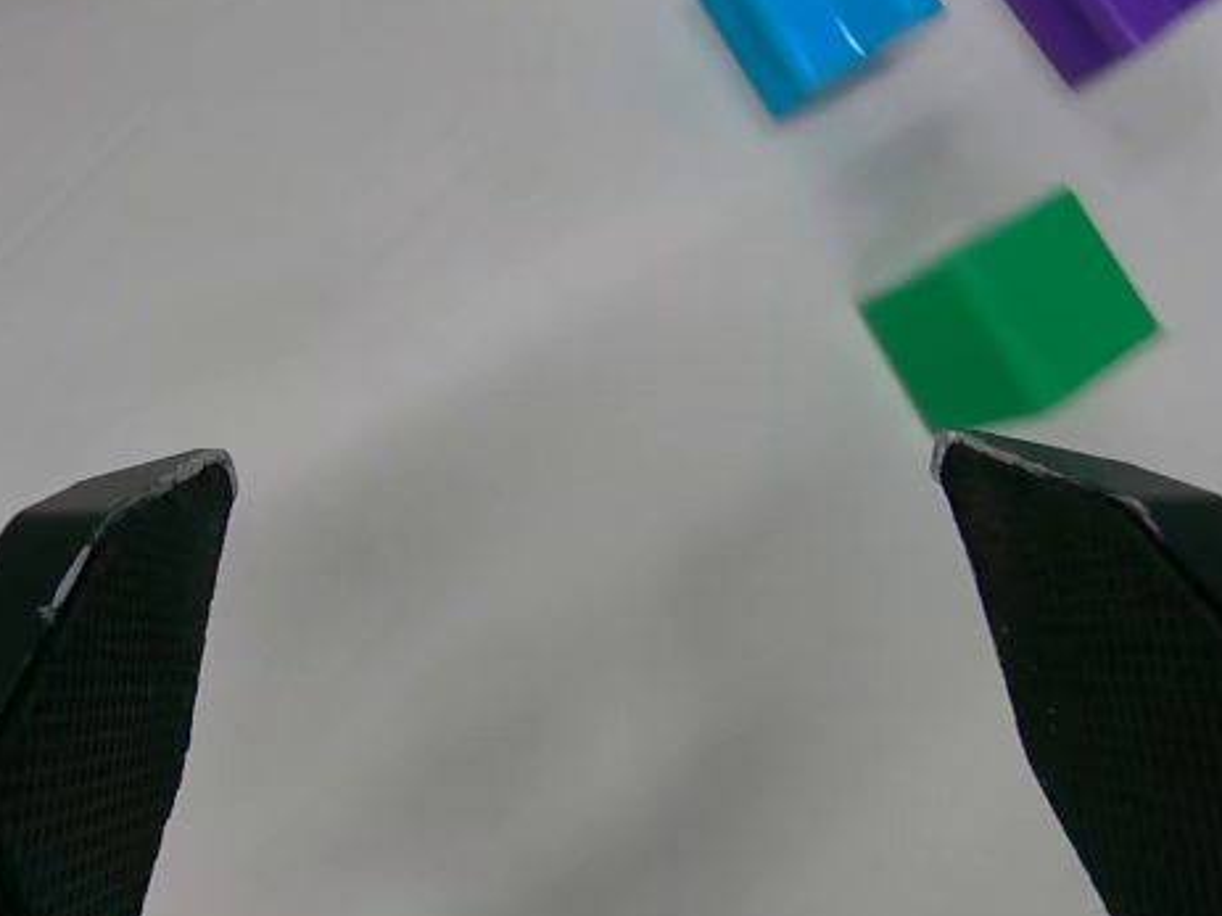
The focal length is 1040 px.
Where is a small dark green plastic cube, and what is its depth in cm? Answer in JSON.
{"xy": [1030, 312], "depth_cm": 16.3}
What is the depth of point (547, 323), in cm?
16.7
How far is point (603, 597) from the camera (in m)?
0.16
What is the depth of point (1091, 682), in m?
0.08
